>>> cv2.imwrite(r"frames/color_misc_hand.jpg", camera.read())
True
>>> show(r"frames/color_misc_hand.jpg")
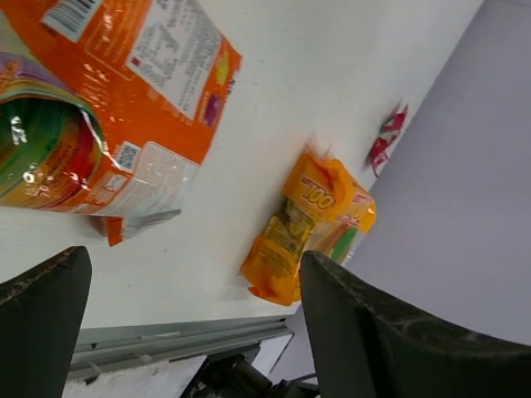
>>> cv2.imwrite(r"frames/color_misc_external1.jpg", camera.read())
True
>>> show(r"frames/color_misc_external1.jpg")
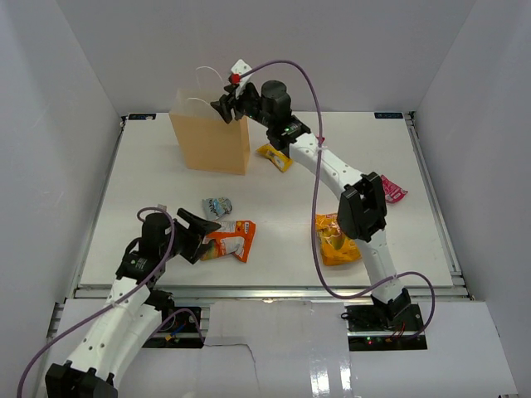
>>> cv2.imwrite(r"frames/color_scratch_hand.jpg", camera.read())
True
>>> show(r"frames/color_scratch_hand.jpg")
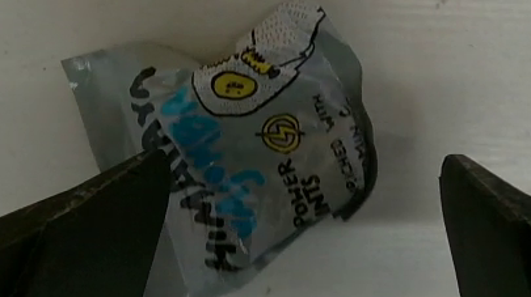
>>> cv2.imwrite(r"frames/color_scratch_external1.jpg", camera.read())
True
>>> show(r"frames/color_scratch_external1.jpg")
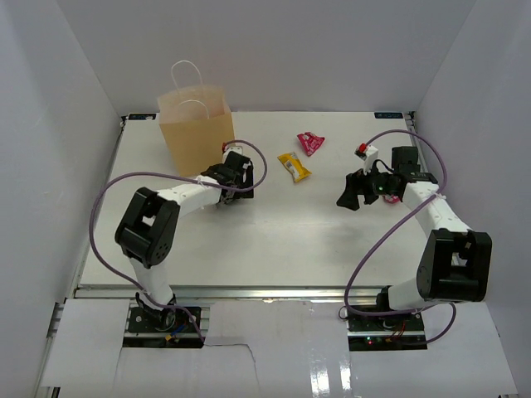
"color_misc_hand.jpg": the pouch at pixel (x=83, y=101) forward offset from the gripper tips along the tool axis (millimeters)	47
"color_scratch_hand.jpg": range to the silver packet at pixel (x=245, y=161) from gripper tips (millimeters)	19
